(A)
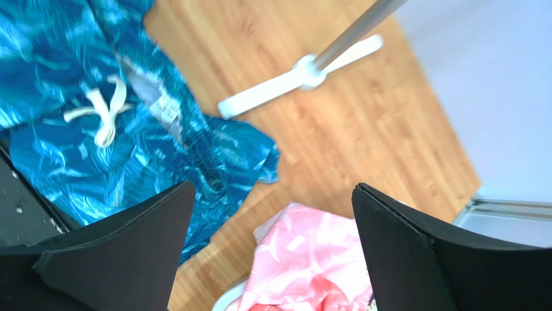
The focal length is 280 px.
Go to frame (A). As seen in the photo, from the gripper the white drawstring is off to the left.
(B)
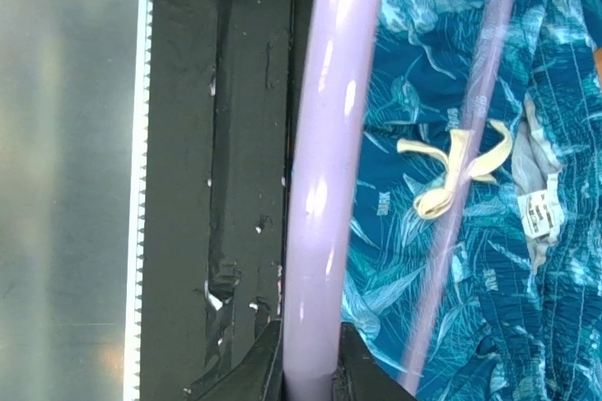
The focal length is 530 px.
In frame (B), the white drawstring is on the right.
